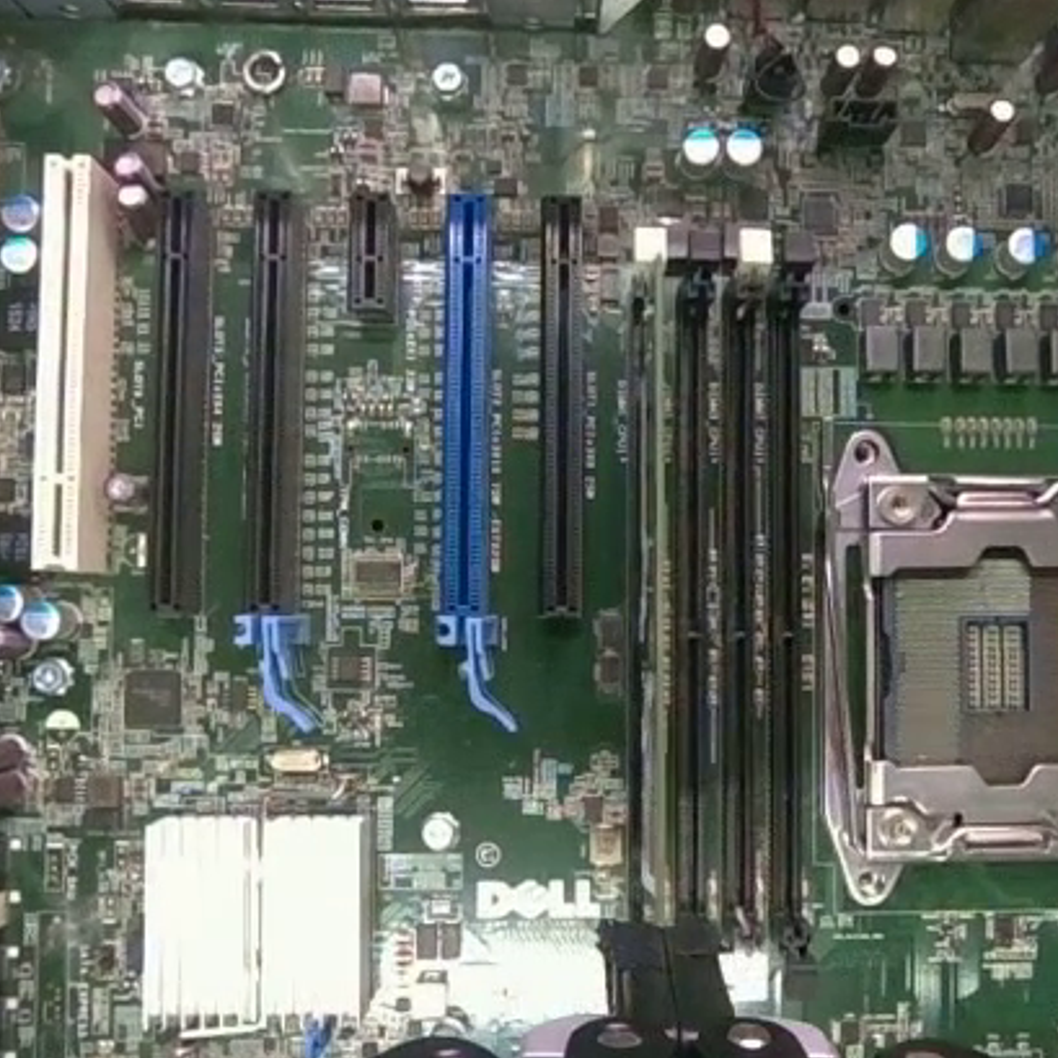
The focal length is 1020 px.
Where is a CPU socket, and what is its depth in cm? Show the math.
Location: (1004, 720)
Edge pixels: (1001, 479), (1009, 859)
Size in pixels = sqrt((1009 - 1001)**2 + (859 - 479)**2) = 380 px
Actual size ~ 8.2 cm
Distance from the camera = focal length * actual size / size in pixels = 1020 * 8.2 / 380 = 22.0 cm
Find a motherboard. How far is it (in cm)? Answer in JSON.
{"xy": [738, 461], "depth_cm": 22.3}
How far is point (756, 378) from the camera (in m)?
0.224
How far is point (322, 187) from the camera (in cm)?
22.4
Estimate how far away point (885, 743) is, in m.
0.220
